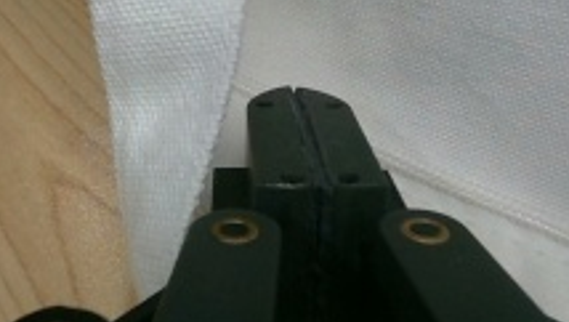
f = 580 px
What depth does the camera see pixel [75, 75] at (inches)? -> Approximately 4.9 inches.
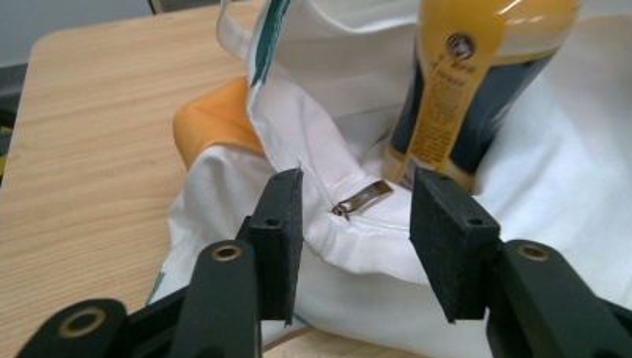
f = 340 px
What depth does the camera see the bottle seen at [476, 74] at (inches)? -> Approximately 5.4 inches.
